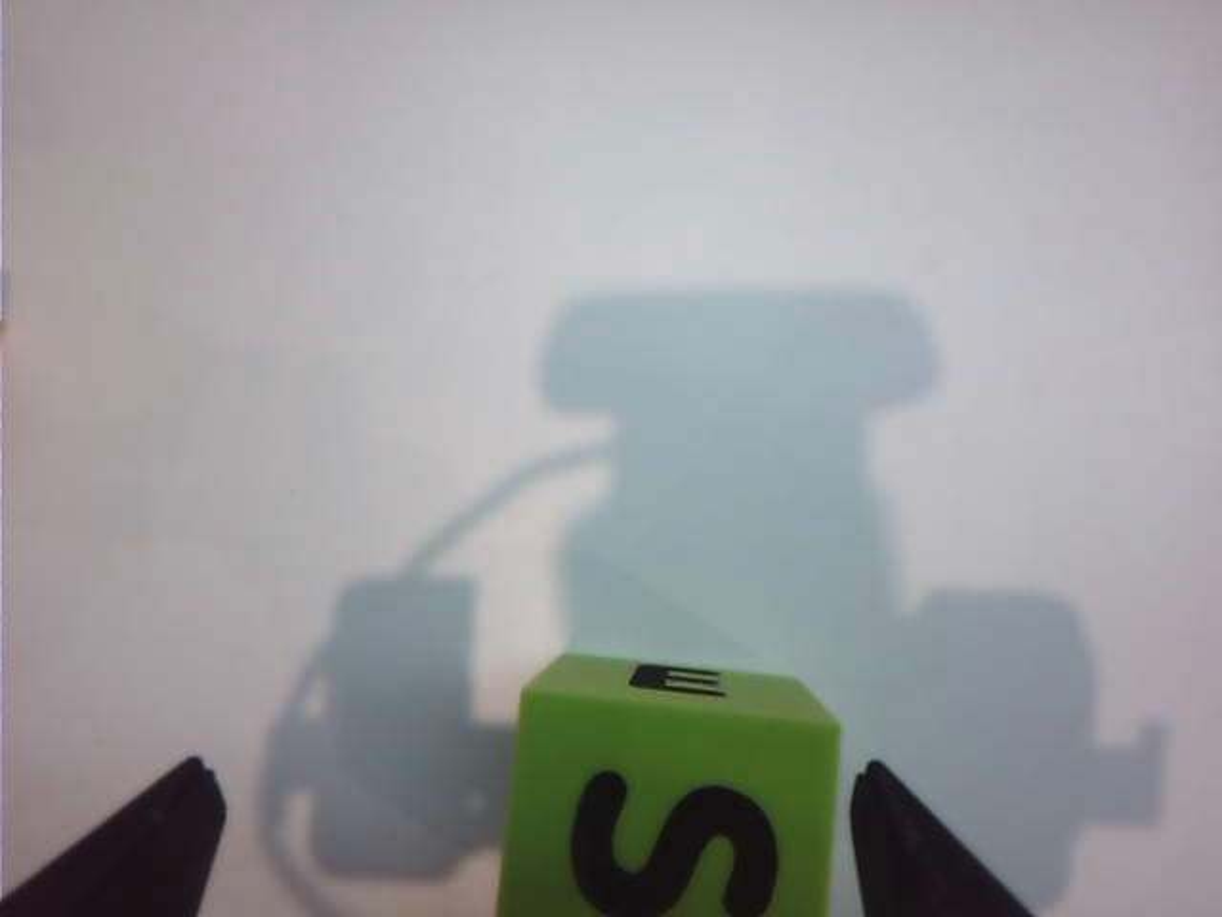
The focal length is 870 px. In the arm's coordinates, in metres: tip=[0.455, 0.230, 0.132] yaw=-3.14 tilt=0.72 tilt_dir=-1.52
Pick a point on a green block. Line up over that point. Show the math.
Green block: pixel (676, 788)
Going straight down, the gripper lands at: (581, 732)
Error right in the picture ≈ 0.015 m
Error up in the picture ≈ -0.007 m
Picture right, in the arm's axes = (cos(yaw), sin(yaw)) = (cos(-3.14), sin(-3.14)) = (-1.000, -0.002)
Picture up, in the arm's axes = (-sin(yaw), cos(yaw)) = (0.002, -1.000)
Move = error right · picture right + error up · picture up = 0.015 · (-1.000, -0.002) + (-0.007) · (0.002, -1.000) = (-0.015, 0.007) m
Goal = tip + move = (0.455, 0.230) + (-0.015, 0.007) = (0.440, 0.237) m
Distance to move = √((-0.015)² + 0.007²) = 0.017 m
Lined up before the move (within 0.02 m)? 0.017 < 0.02, so yes
